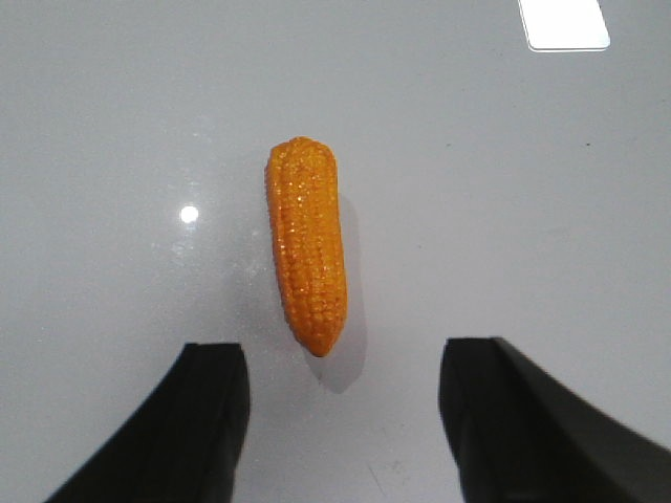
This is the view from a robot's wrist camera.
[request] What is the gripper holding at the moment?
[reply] Nothing; its fingers are open and empty
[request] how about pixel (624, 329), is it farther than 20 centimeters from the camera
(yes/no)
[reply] yes
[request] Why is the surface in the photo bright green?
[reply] The surface isn't green; it is a plain grey.
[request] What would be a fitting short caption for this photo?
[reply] Toy-like corn cob between gripper fingers
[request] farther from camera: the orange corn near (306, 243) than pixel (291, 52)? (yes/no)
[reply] no
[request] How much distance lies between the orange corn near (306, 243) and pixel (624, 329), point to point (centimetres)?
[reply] 19.7
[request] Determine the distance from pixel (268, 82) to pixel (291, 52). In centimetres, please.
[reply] 3.5
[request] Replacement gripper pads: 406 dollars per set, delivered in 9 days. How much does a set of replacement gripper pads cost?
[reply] 406 dollars
